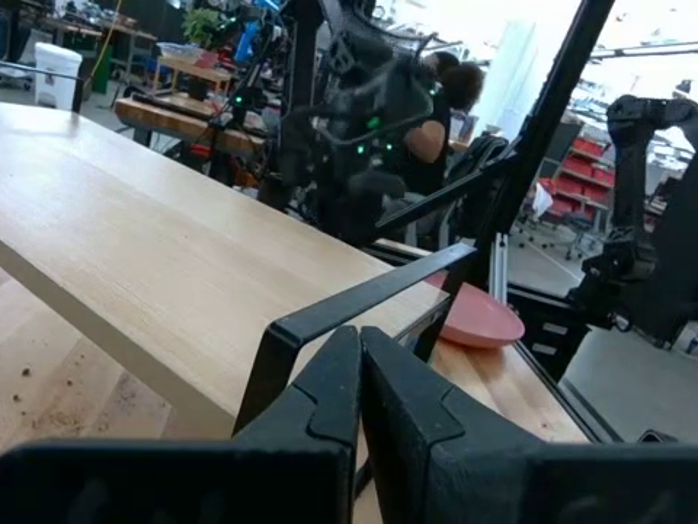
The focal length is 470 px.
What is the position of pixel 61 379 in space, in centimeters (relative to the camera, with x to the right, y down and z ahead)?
(-21.0, 8.6, 32.9)

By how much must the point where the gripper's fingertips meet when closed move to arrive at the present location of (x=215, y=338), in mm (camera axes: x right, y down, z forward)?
(-53, 8, 62)

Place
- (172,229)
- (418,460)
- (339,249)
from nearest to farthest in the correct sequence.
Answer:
(418,460) → (172,229) → (339,249)

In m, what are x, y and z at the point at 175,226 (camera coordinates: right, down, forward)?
(-0.102, -0.021, 0.270)

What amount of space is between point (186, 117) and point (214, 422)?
5.999 ft

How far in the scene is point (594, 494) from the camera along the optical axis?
1.44 inches

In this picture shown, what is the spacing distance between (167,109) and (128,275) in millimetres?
1828

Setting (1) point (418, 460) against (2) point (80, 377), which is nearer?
(1) point (418, 460)

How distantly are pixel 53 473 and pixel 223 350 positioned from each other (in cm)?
13.7

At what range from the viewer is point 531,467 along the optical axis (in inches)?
1.48

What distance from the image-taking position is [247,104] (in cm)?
192.8

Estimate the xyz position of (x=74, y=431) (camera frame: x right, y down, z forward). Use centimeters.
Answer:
(-17.8, 11.0, 29.1)

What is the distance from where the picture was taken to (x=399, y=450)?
72mm

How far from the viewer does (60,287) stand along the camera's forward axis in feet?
0.56

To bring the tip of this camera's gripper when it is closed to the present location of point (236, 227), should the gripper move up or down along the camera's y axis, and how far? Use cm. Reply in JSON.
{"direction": "up", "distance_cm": 4.2}

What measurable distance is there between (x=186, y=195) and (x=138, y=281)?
0.16 metres

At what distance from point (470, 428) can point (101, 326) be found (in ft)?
0.47

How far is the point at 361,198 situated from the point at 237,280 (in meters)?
0.32

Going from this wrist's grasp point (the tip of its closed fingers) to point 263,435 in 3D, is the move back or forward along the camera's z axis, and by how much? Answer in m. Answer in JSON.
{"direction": "back", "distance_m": 0.052}

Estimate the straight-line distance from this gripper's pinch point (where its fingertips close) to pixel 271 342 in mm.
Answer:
29

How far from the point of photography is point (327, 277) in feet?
0.90

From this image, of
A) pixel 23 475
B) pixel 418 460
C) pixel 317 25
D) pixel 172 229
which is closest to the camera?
pixel 23 475

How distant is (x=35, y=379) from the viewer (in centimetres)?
32.0

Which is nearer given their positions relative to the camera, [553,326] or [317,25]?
[317,25]

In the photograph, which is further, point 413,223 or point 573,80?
point 413,223

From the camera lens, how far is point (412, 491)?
0.218 feet

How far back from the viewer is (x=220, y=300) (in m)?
0.20
